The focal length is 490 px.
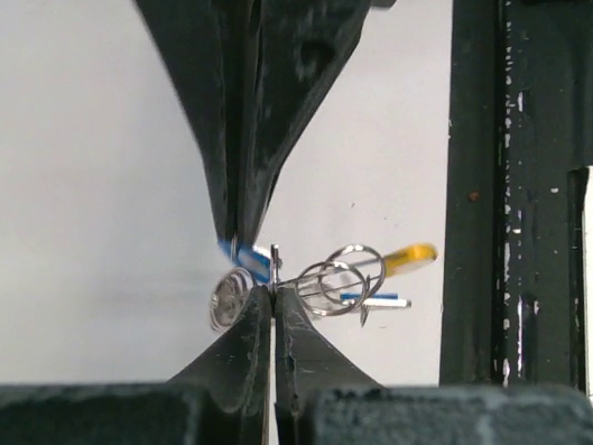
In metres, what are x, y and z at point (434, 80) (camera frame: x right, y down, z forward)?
(0.108, -0.112, 0.388)

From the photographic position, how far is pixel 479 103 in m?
0.388

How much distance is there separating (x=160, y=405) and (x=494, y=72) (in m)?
0.418

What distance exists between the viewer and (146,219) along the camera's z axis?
420mm

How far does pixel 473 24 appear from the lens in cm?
40.3

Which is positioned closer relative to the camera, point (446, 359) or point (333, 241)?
point (446, 359)

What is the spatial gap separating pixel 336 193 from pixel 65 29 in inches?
13.74

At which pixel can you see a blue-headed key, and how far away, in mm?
(247, 256), 159 mm

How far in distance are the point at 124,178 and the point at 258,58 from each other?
1.200ft

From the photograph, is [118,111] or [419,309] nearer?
[419,309]

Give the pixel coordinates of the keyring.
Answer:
(345,279)

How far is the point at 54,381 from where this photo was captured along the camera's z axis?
401 mm

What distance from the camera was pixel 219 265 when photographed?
1.283ft

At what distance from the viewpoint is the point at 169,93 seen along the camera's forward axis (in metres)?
0.449

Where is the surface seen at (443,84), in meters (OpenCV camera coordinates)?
(0.114, -0.107, 0.385)

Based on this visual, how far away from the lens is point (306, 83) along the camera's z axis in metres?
0.104

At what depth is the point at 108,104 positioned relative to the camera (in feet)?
1.521

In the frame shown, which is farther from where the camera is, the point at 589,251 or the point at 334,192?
the point at 334,192

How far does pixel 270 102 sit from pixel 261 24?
0.73 inches
